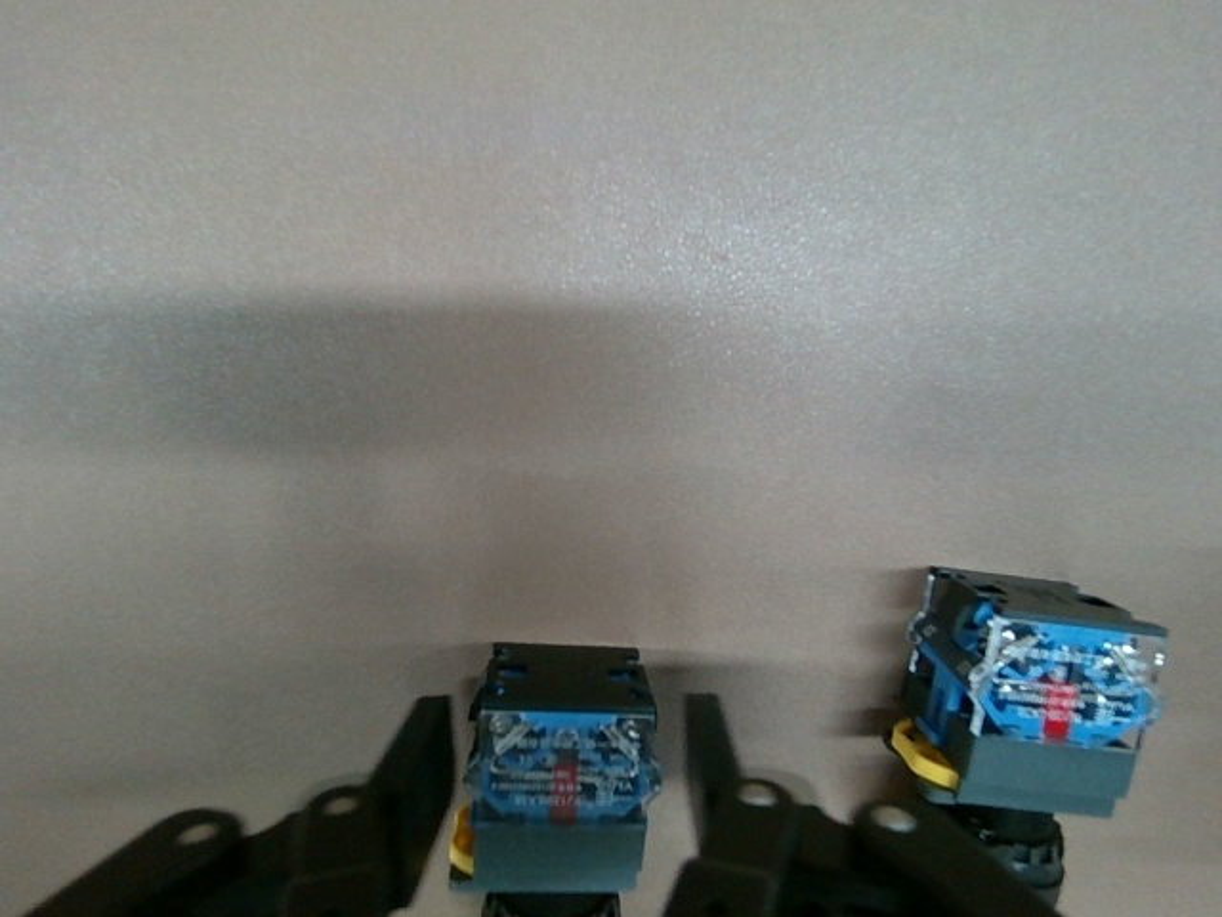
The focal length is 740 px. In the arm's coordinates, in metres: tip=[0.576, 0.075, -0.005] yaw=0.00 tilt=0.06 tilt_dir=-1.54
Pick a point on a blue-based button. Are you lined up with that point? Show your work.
Blue-based button: at (566, 772)
Spot straight below the gripper: (566, 730)
Offset right in the image ≈ 0.002 m
Offset up in the image ≈ 0.008 m, ignoring height (the point only appears below the landing spot because of the viewpoint)
Image right, in the arm's axes = (cos(yaw), sin(yaw)) = (cos(0.00), sin(0.00)) = (1.000, 0.000)
Image up, in the arm's axes = (-sin(yaw), cos(yaw)) = (0.000, 1.000)
Move = offset right × image right + offset up × image up = 0.002 × (1.000, 0.000) + 0.008 × (0.000, 1.000) = (0.002, 0.008) m
New position = tip + move = (0.576, 0.075) + (0.002, 0.008) = (0.578, 0.083) m
Length of the move = √(0.002² + 0.008²) = 0.008 m
Lined up (within 0.02 m)? 0.008 < 0.02, so yes
